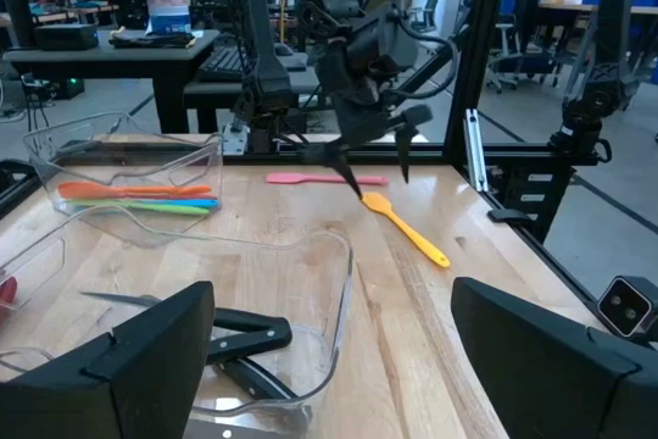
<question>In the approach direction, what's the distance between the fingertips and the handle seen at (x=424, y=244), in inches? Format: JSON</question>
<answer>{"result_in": 14.0}</answer>
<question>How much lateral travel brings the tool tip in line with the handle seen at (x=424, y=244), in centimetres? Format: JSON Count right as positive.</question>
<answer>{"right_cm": 15.1}</answer>
